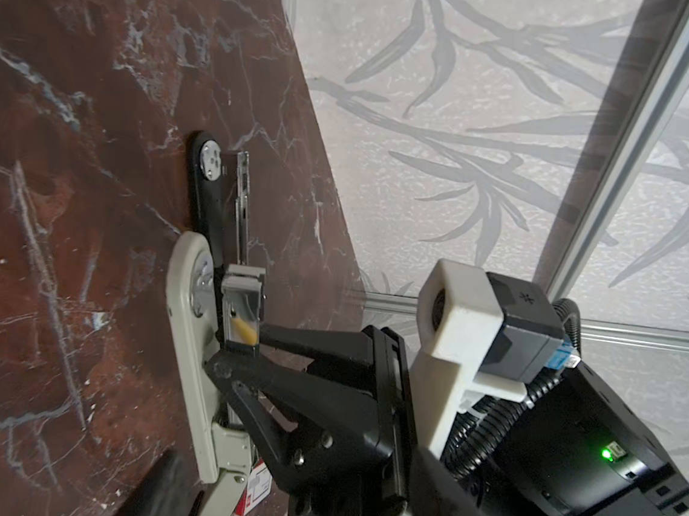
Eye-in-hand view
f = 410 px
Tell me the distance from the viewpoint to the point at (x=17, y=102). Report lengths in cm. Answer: About 16.5 cm
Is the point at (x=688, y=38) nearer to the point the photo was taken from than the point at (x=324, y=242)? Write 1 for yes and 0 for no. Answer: 1
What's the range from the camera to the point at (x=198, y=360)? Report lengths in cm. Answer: About 18.0 cm
